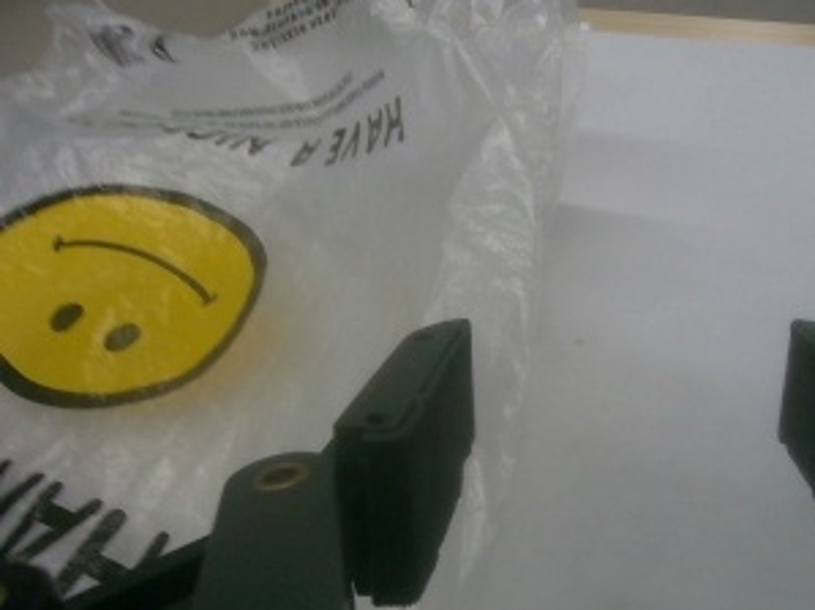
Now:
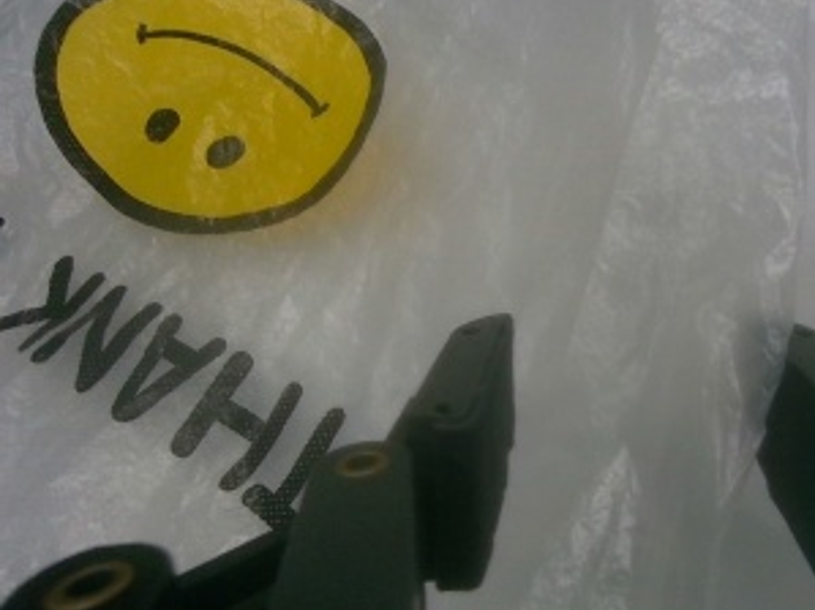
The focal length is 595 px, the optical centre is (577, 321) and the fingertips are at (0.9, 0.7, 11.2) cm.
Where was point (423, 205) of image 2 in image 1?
[287, 375]
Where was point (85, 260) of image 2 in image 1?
out of view
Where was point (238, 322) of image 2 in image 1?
[116, 483]
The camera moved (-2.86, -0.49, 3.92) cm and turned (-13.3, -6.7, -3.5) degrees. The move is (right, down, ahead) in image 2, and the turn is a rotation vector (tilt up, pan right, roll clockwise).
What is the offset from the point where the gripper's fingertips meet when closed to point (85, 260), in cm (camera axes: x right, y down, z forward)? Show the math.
Same point in image 1: out of view, so can't triangulate
Depth by eye ≈ 18.3 cm
Right of the camera ≈ -15.3 cm
Down from the camera ≈ -1.9 cm
Offset = (right, down, depth) − fingertips = (-15.3, -1.9, 18.3) − (0.9, 0.7, 11.2) = (-16.2, -2.6, 7.1) cm
Between the fingers? no
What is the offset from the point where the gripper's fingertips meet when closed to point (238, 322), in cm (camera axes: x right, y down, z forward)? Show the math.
Same point in image 1: (116, 483)
Lens distortion: small, but there's too little parallax to triangulate reliably
Depth by eye ≈ 16.9 cm
Right of the camera = (x − centre x) × depth / focal length = (238 − 577) × 16.9 / 595 = -9.6 cm
Down from the camera = (y − centre y) × depth / focal length = (322 − 321) × 16.9 / 595 = 0.0 cm
Offset = (right, down, depth) − fingertips = (-9.6, 0.0, 16.9) − (0.9, 0.7, 11.2) = (-10.5, -0.7, 5.7) cm
Between the fingers? no
